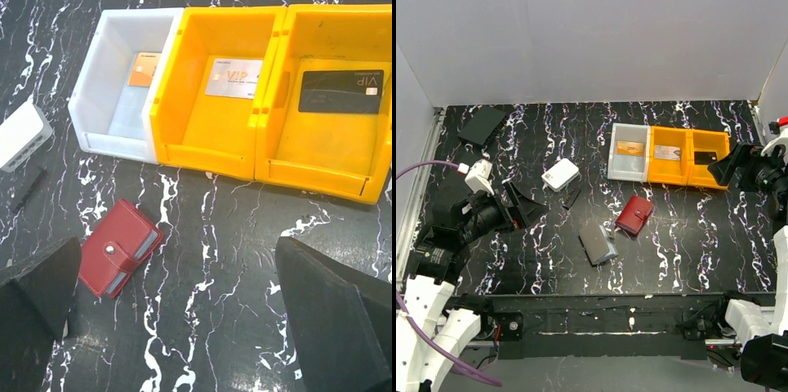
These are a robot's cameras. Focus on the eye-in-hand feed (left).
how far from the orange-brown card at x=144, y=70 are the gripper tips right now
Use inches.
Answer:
16.4 in
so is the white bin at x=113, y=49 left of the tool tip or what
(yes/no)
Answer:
yes
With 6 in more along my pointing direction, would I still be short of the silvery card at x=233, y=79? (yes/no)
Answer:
yes
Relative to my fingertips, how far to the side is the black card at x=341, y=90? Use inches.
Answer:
right: 7.3 in
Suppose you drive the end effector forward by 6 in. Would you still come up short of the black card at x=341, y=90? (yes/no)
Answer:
yes
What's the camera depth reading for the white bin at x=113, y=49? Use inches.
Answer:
18.9 in
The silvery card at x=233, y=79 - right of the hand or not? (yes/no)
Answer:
yes
